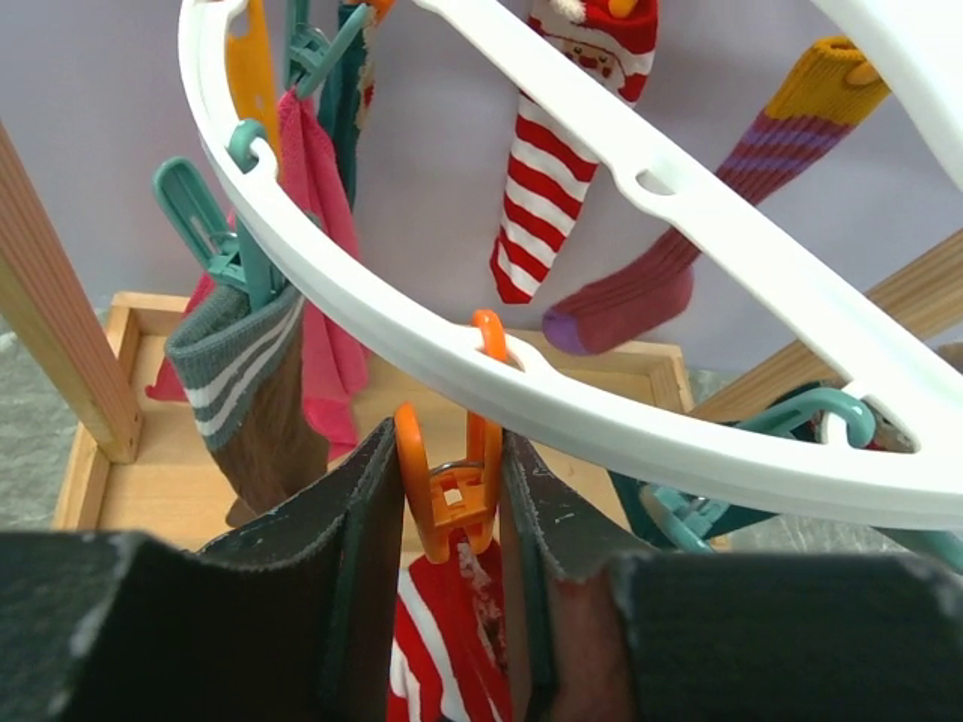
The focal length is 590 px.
**Question:** Is it the orange clip at (453, 495) or the teal clip at (229, 254) that is closer to the gripper's fingertips?
**Answer:** the orange clip

**Question:** If the fingertips moved straight toward the brown sock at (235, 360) and could travel 10 centimetres, would they fall short of it? Answer yes or no.
**Answer:** no

